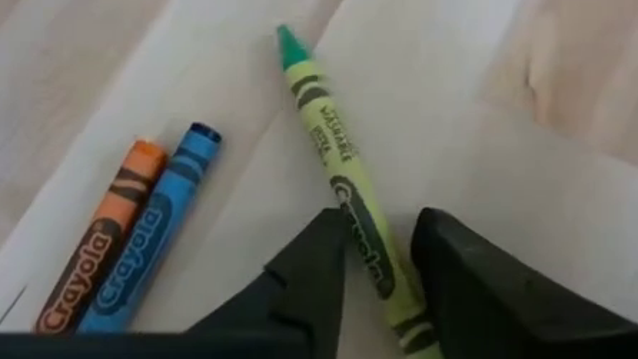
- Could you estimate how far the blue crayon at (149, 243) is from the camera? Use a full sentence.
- From the viewpoint of this photo, the blue crayon at (149, 243) is 3.2in away.
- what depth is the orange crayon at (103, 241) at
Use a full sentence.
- The orange crayon at (103, 241) is at a depth of 3.3in.
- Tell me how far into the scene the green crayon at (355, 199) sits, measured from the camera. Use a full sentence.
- The camera sees the green crayon at (355, 199) at a depth of 3.0in.
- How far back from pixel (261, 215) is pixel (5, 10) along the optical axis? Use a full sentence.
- In this image, pixel (5, 10) is behind pixel (261, 215) by roughly 0.9in.
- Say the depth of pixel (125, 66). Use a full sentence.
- The camera depth at pixel (125, 66) is 3.8in.
